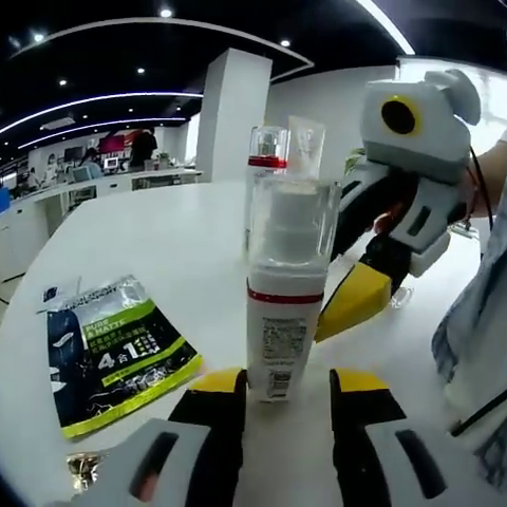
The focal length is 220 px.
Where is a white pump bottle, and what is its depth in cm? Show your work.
Position in the image: (284, 306)
Opposite edges: (246, 284), (323, 290)
Size in pixels = √((323 - 246)² + (290 - 284)²) = 77 px
True size ≈ 2.8 cm
Distance from the camera = focal length × true size / size in pixels = 220 × 2.8 / 77 = 8.0 cm
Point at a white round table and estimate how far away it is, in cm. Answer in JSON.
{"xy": [147, 254], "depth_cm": 26.8}
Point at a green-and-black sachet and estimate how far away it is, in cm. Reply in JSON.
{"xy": [115, 354], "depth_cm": 11.9}
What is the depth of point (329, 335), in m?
0.11
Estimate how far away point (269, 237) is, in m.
0.07
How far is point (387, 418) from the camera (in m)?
0.06
